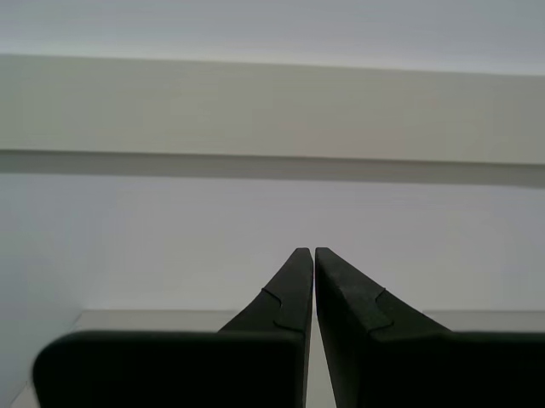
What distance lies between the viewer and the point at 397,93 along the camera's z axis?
430 mm

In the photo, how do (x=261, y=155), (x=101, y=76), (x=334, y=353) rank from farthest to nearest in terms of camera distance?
(x=261, y=155)
(x=101, y=76)
(x=334, y=353)

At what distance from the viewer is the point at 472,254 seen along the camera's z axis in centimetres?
57.7

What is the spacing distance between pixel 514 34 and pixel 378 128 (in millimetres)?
225

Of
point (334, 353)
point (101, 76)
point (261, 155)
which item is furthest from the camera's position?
point (261, 155)

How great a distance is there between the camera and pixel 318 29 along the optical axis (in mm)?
437

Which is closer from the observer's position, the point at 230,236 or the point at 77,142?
the point at 77,142

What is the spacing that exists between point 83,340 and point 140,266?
1.851 ft

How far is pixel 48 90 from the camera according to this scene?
0.407 meters

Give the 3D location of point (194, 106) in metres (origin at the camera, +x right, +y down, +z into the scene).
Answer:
(-0.107, -0.126, 0.422)

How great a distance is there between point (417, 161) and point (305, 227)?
0.195 metres

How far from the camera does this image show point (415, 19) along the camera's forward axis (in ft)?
1.436

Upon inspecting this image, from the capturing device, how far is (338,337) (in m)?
0.076

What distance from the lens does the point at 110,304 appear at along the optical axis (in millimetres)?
574

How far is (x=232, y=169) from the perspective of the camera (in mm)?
503

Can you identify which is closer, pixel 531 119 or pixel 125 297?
pixel 531 119

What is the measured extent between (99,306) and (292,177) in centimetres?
39.9

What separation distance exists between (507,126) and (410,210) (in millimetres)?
177

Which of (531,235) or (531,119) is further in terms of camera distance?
(531,235)

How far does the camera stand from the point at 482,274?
1.939 ft

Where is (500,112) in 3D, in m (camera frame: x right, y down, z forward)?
(0.297, -0.127, 0.450)

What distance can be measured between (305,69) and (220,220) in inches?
10.14

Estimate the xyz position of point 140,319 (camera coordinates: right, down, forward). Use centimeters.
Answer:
(-23.6, 19.2, 57.1)
